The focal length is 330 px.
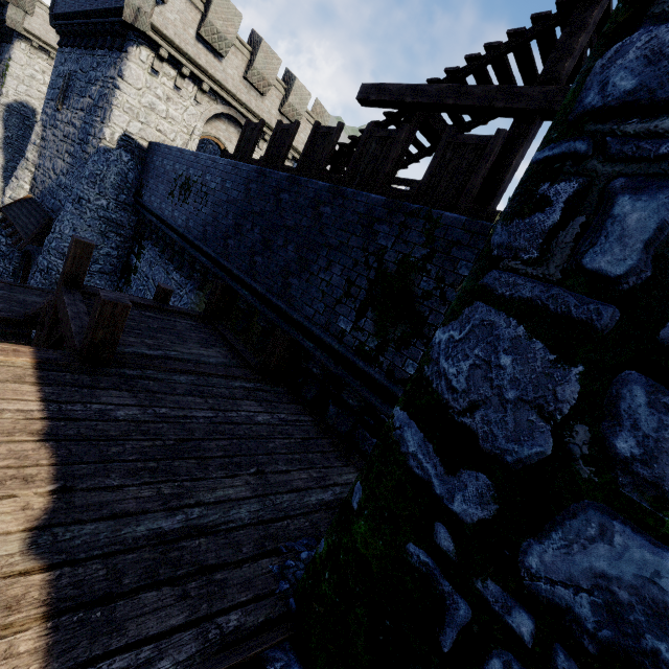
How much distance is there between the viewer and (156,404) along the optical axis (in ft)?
14.4

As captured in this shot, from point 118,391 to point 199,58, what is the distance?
1677cm

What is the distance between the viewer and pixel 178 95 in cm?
1511

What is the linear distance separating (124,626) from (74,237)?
6495mm

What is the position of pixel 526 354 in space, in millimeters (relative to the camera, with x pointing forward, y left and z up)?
(1802, -1033, -110)

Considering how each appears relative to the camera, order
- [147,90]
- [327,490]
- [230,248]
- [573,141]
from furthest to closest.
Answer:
[147,90], [230,248], [327,490], [573,141]

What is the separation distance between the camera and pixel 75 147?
15.6 metres

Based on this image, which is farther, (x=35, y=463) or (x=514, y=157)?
(x=514, y=157)

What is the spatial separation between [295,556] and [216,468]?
4.20ft

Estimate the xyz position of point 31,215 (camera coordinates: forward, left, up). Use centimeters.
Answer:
(1675, 1515, 594)

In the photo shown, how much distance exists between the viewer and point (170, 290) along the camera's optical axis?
798cm

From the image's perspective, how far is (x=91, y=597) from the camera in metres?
2.20

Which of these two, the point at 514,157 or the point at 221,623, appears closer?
the point at 221,623

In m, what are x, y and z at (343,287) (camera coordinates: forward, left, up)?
(5.75, -0.15, 0.80)

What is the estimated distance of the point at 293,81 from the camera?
17.9 meters

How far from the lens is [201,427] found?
436 cm

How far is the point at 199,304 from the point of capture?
10.3 metres

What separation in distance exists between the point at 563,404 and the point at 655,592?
0.75m

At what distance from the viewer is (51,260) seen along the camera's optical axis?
46.9ft

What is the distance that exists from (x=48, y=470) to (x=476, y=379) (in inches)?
139

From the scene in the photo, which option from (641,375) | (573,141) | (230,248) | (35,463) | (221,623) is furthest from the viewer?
(230,248)

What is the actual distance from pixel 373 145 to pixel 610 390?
7094mm

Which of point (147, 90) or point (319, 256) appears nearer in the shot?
point (319, 256)
